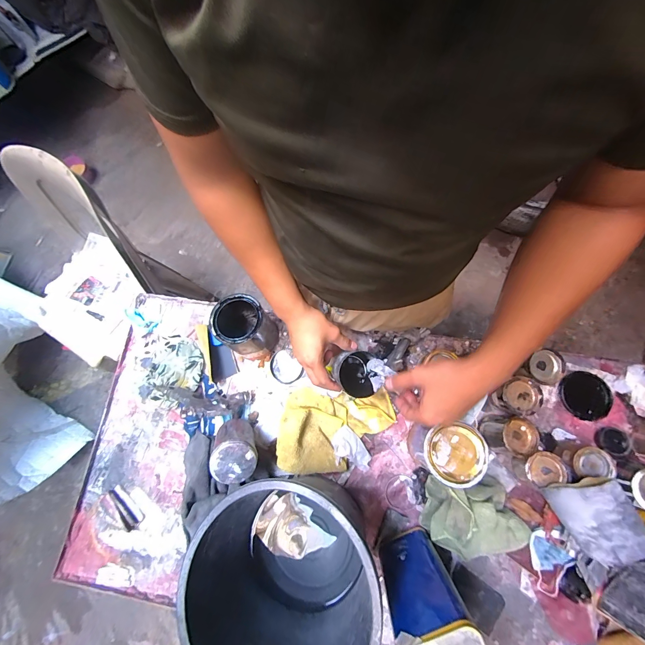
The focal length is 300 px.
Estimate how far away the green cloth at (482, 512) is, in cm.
55.3
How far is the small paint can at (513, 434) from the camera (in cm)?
58.3
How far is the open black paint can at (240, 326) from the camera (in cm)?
63.8
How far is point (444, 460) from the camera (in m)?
0.52
